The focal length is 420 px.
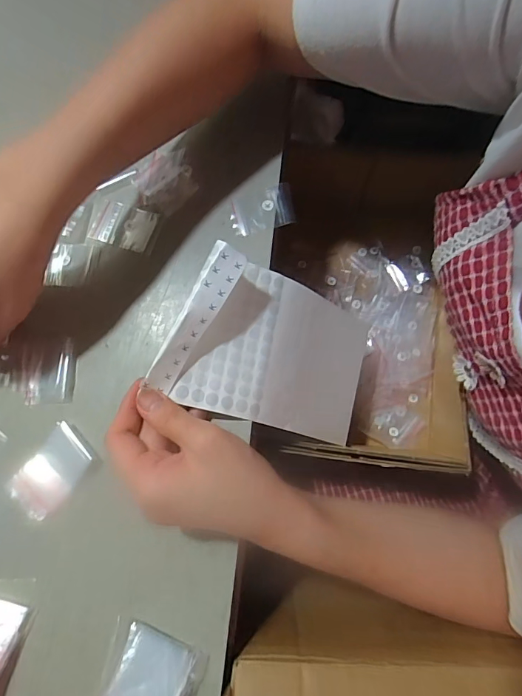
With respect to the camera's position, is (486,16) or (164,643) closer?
(486,16)

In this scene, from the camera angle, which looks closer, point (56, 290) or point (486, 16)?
point (486, 16)

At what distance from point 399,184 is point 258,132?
0.16 meters

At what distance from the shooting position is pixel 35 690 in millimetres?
288

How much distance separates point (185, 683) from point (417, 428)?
0.31 meters

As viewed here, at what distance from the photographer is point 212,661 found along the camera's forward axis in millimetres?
286

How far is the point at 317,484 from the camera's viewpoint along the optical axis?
44.3 cm

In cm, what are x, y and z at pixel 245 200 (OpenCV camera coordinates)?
(-1.4, -12.9, 36.4)

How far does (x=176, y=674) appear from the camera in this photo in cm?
27.7

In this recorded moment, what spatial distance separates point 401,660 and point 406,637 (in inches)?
1.11

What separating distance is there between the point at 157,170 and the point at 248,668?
406 millimetres

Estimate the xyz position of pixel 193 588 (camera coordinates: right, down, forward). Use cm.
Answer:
(-4.8, 17.0, 29.4)

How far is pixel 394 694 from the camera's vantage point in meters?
0.28

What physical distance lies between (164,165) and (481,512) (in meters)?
0.47

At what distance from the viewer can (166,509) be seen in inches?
10.00

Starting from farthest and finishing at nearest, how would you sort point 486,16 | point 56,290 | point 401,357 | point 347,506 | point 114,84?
point 401,357
point 56,290
point 347,506
point 114,84
point 486,16

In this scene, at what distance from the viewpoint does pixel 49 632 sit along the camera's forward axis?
0.968 feet

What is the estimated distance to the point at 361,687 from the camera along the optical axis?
286 mm

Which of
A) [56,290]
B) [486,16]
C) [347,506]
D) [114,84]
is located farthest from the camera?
[56,290]

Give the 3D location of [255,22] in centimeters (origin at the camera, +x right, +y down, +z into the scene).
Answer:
(-0.4, -22.7, 28.9)

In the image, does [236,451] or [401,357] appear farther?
[401,357]

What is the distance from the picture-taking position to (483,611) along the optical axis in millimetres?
313

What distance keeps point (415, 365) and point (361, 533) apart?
22.2cm
